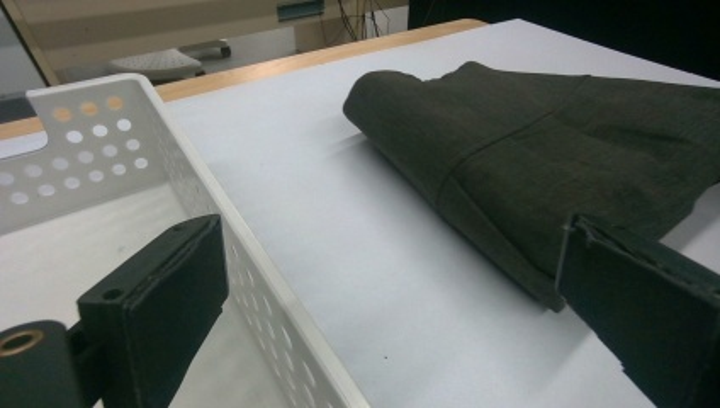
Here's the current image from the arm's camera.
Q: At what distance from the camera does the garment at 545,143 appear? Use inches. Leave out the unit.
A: 10.7
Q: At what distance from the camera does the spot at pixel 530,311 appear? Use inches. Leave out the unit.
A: 8.4
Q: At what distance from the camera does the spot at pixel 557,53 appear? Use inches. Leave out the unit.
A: 20.6
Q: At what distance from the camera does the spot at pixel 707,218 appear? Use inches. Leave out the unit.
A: 10.8
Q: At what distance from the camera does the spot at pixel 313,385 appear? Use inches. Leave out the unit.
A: 4.7
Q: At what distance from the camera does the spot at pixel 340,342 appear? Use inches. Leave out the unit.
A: 7.8
